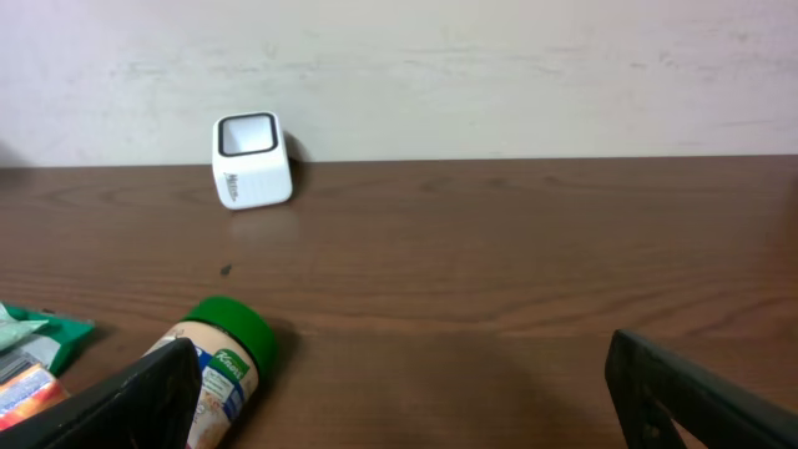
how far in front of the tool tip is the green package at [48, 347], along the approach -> About 159mm
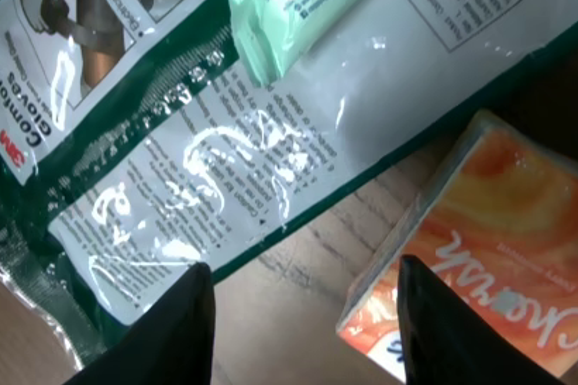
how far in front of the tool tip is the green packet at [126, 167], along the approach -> About 68mm
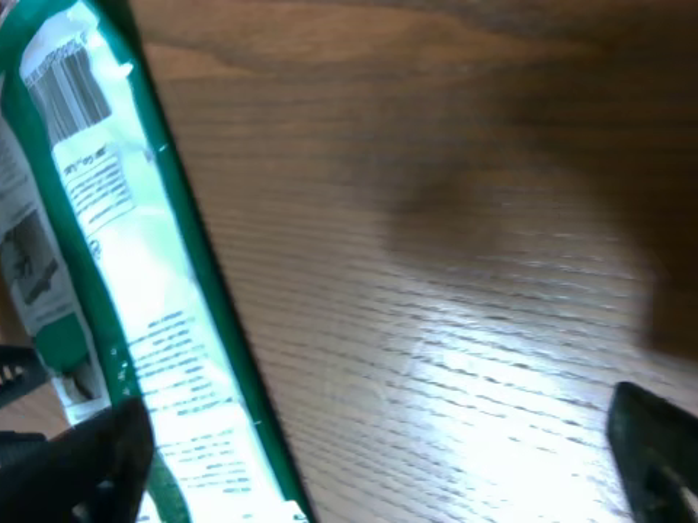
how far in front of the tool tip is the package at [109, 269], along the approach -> About 94mm
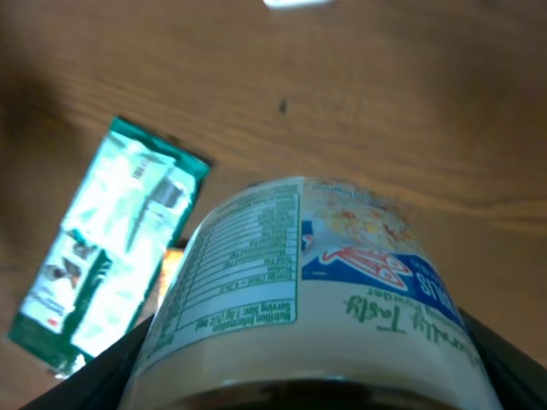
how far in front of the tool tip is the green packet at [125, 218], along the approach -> About 297mm
